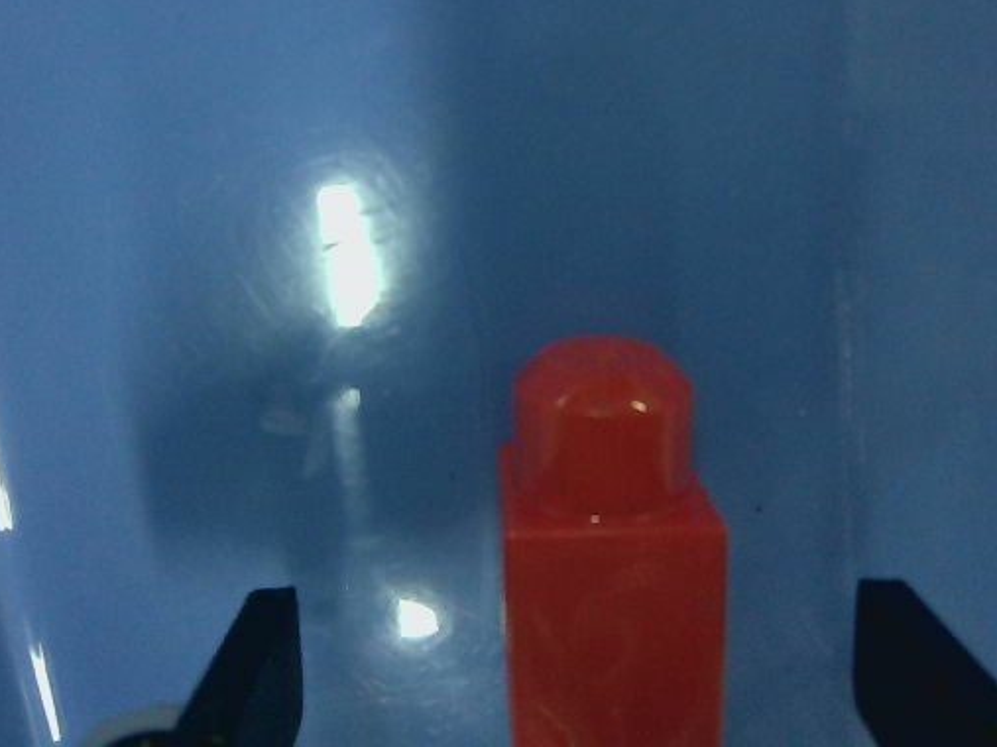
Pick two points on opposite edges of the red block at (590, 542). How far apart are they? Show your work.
True size: about 3.0 cm
Endpoints: (506, 542), (724, 542)
Size in pixels = 724 - 506 = 218 px
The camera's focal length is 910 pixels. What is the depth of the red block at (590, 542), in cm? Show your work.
Distance from the camera = focal length * true size / size in pixels = 910 * 3.0 / 218 = 12.5 cm
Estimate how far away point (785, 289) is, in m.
0.150
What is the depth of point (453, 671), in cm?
16.2
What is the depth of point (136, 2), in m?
0.135
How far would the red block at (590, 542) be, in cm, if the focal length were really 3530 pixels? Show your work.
Distance from the camera = focal length * true size / size in pixels = 3530 * 3.0 / 218 = 48.6 cm
